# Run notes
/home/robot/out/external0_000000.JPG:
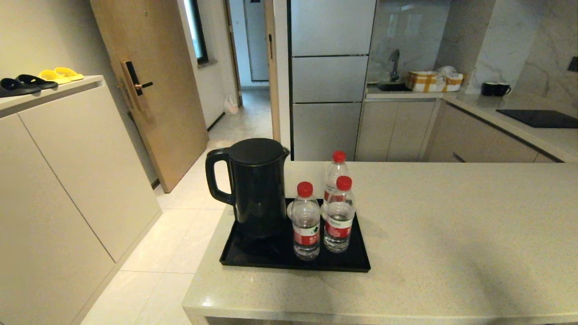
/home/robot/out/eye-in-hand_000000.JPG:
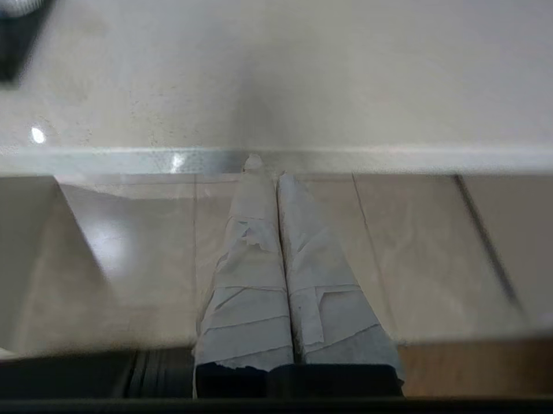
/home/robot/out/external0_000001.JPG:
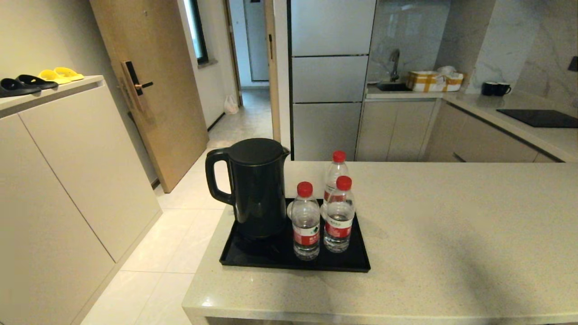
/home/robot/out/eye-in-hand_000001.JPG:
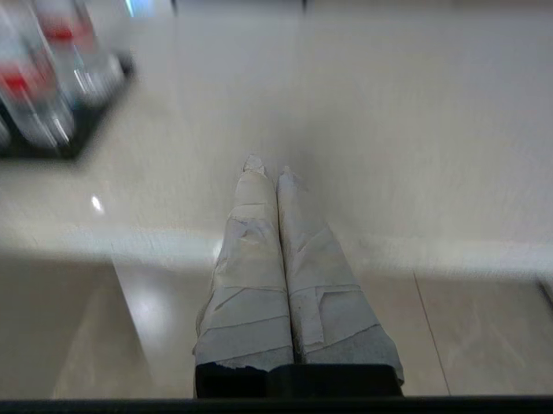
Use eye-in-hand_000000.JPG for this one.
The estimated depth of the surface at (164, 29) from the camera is 46 cm.
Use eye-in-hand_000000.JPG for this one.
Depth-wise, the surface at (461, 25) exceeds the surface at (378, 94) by 9 cm.
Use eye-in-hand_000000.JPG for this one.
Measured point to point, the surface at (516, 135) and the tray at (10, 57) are 58 cm apart.
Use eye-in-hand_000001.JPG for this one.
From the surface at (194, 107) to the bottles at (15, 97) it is 21 cm.
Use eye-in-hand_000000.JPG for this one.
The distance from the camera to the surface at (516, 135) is 44 cm.
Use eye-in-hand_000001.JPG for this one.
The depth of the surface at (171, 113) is 46 cm.
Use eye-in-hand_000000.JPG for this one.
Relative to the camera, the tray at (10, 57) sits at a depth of 39 cm.
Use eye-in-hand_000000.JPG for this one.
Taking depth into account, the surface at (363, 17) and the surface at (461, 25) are 14 cm apart.
